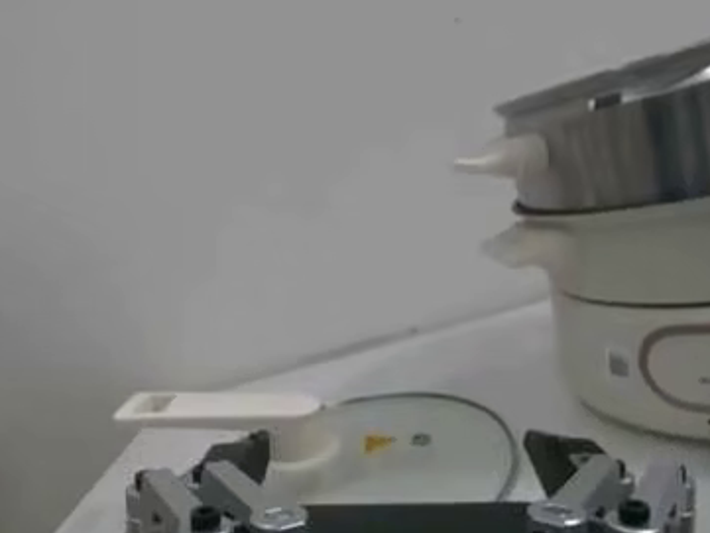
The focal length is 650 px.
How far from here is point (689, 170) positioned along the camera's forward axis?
12.55 inches

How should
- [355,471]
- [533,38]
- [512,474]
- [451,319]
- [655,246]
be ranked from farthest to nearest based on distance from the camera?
[451,319], [533,38], [355,471], [512,474], [655,246]

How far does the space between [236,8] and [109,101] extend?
0.177 m

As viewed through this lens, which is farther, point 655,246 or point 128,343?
point 128,343

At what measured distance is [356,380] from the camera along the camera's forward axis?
26.09 inches

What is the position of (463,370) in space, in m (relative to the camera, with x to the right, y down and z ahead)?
(0.101, 0.098, 0.602)

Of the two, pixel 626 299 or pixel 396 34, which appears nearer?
pixel 626 299

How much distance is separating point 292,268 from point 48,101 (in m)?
0.331

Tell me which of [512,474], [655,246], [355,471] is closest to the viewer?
[655,246]

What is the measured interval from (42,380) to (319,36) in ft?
1.756

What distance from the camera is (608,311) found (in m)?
0.378

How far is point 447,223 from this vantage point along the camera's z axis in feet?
2.442

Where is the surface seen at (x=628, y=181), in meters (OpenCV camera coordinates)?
(0.146, -0.045, 0.343)

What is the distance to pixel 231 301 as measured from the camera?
774 mm

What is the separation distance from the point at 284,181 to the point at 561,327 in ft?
1.324

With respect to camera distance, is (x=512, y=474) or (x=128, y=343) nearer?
(x=512, y=474)

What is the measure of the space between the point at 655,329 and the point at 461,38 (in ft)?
1.491

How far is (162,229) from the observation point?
2.494 feet

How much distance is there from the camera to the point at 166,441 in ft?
2.151

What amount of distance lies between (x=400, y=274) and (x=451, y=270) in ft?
0.196

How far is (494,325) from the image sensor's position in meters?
0.700

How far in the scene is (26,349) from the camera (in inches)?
31.41

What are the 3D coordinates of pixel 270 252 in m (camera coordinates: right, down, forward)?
(-0.099, -0.015, 0.761)
